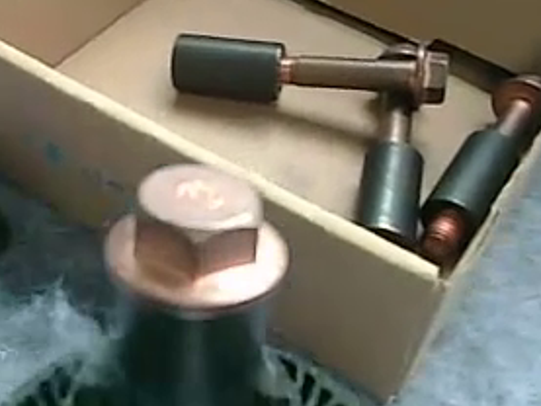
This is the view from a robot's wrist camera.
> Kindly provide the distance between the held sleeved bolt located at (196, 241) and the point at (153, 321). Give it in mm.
The segment joining the held sleeved bolt located at (196, 241) and the point at (153, 321) has a length of 12mm.
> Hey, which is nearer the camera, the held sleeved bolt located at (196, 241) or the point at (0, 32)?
Comparing how far the held sleeved bolt located at (196, 241) and the point at (0, 32) are from the camera, the nearer is the held sleeved bolt located at (196, 241).
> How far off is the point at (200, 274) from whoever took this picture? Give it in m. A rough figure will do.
The point at (200, 274) appears at a camera distance of 0.10m.
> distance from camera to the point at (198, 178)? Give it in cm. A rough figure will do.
The distance from the camera to the point at (198, 178) is 10cm.
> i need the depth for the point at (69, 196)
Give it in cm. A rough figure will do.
From where the picture was taken, the point at (69, 196) is about 24cm away.
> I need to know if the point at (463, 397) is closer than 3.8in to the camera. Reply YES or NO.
NO.
